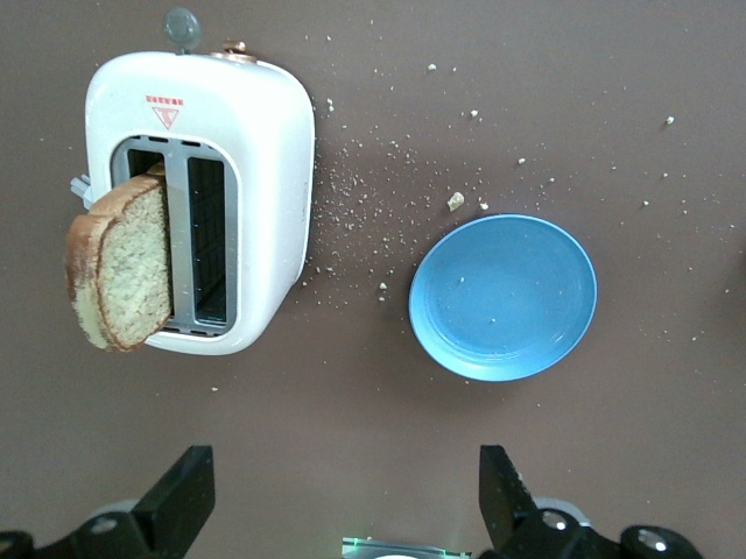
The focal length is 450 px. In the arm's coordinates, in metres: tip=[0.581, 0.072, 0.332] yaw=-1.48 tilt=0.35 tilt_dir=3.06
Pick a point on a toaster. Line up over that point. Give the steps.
Toaster: at (274, 197)
Going straight down, the gripper lands at: (386, 206)
Offset right in the picture ≈ -0.074 m
Offset up in the picture ≈ 0.047 m
Picture right, in the arm's axes = (cos(yaw), sin(yaw)) = (cos(-1.48), sin(-1.48)) = (0.091, -0.996)
Picture up, in the arm's axes = (-sin(yaw), cos(yaw)) = (0.996, 0.091)
Move = offset right × picture right + offset up × picture up = -0.074 × (0.091, -0.996) + 0.047 × (0.996, 0.091) = (0.040, 0.078) m
Target = tip + move = (0.581, 0.072) + (0.040, 0.078) = (0.621, 0.150) m
Distance to move = √(0.040² + 0.078²) = 0.088 m
Lined up already (within 0.02 m)? 0.088 ≥ 0.02, so no
